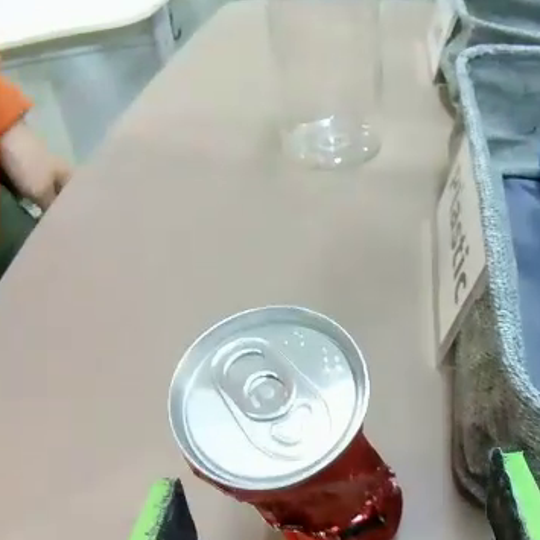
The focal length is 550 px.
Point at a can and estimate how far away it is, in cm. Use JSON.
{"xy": [270, 390], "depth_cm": 13.5}
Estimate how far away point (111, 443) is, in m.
0.260
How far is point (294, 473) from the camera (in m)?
0.123
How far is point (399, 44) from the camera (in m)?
0.562
